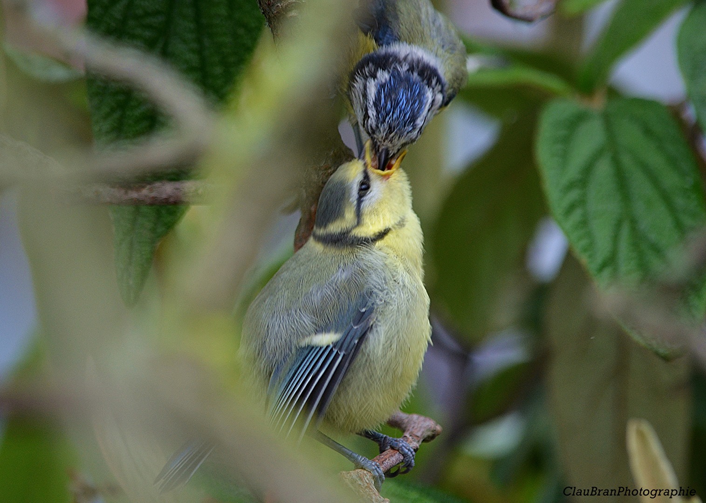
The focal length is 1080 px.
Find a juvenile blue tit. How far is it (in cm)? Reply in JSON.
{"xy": [341, 321], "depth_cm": 29.0}
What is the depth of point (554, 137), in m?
0.41
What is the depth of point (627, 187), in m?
0.40
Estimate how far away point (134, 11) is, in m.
0.32
